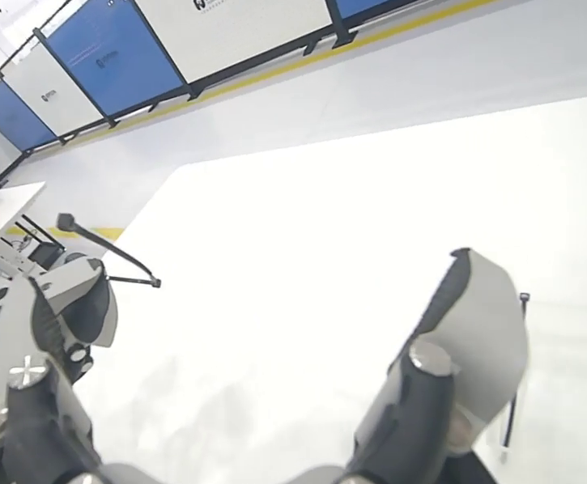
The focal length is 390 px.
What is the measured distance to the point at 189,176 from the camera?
0.671 m

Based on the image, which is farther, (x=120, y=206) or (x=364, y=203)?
(x=120, y=206)

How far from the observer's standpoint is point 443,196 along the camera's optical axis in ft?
1.265

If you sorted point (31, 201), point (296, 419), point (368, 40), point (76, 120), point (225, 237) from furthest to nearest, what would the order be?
point (76, 120), point (368, 40), point (31, 201), point (225, 237), point (296, 419)

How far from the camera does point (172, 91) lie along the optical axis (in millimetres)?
3144

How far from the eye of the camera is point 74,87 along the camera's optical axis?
11.406 feet

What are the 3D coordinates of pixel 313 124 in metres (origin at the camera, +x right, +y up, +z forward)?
(0.089, 0.594, 1.929)

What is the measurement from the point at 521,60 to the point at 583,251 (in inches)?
62.98

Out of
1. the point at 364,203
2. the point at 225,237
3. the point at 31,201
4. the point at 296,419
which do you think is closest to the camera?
the point at 296,419

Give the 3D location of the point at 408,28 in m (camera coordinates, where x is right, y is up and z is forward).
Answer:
(0.586, 1.128, 2.122)

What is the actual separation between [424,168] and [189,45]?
2.903m

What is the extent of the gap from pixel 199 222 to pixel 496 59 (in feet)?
5.245

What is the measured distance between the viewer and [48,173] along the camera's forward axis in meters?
3.637

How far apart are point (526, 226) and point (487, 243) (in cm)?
3.0

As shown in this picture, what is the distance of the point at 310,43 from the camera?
2.522 meters

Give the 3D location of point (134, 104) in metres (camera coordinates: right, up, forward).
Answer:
(-1.555, 1.346, 3.412)

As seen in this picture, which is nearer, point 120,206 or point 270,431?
point 270,431

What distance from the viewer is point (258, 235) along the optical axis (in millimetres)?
465

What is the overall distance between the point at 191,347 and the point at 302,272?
0.145 meters

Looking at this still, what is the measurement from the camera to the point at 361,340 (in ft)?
1.031

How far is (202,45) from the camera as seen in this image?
274.2 cm

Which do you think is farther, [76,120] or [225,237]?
[76,120]

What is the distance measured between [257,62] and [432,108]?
1586 millimetres
